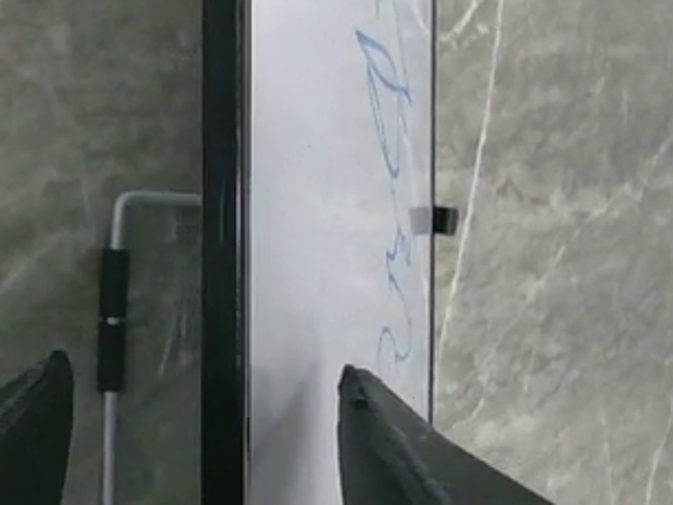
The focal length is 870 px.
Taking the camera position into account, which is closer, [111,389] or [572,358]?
[111,389]

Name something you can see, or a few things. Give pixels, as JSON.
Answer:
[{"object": "wire prop", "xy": [113, 409]}]

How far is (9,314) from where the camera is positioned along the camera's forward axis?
29.9 cm

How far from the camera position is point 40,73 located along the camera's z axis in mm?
306

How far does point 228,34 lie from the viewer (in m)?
0.116

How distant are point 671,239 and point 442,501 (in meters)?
0.541

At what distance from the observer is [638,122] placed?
0.559 m

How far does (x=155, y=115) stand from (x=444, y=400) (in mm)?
212

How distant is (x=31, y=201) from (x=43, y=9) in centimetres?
7.0

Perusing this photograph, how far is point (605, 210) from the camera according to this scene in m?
0.538

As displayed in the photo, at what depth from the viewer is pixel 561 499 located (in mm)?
516

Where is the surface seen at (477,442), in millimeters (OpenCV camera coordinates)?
(74, 101, 466)

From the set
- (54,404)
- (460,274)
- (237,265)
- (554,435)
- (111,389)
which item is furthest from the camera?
(554,435)

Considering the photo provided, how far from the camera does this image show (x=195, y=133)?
0.347 metres

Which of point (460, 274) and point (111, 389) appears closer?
point (111, 389)

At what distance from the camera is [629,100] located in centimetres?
55.3

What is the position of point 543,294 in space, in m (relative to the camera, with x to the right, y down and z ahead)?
(0.115, 0.024, 0.500)

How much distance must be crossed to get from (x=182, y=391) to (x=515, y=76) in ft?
0.840
